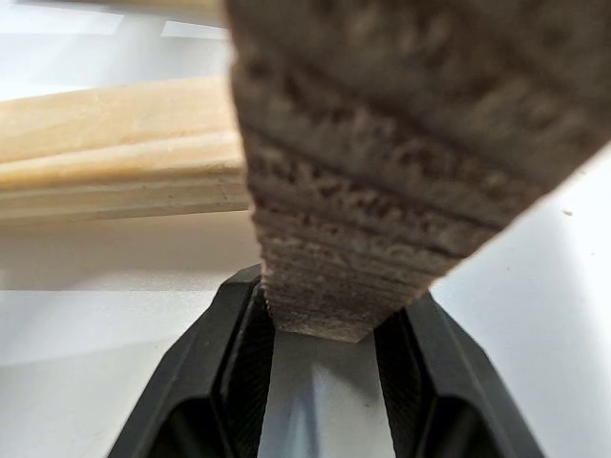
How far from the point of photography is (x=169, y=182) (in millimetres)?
80

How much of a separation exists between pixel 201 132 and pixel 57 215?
0.173 ft

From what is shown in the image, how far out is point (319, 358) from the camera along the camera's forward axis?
89mm

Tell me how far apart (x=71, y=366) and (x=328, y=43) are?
111 mm

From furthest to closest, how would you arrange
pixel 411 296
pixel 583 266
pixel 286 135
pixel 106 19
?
1. pixel 106 19
2. pixel 583 266
3. pixel 411 296
4. pixel 286 135

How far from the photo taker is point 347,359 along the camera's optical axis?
0.292 feet

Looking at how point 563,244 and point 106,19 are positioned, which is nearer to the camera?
point 563,244

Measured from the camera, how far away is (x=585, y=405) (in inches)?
3.41

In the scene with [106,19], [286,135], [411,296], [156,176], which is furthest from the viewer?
[106,19]

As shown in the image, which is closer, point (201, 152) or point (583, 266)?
point (201, 152)

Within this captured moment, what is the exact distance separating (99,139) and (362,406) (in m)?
0.108

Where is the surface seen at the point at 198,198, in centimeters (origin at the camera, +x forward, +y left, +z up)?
(8.2, 3.3, 1.4)

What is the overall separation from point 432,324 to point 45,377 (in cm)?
11.1

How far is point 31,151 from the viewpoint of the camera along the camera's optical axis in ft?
0.271

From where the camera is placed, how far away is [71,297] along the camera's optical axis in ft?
0.319

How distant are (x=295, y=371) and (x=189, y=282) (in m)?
0.047

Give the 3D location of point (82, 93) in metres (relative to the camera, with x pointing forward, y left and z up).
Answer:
(0.095, 0.076, 0.051)

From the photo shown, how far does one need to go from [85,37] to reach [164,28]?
0.152 feet

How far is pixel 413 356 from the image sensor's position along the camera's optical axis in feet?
0.190

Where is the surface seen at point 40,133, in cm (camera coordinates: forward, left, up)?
(8.7, 8.3, 3.5)

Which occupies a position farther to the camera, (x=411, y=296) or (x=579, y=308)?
(x=579, y=308)

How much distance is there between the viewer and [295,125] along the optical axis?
0.035m

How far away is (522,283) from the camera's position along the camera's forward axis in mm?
105
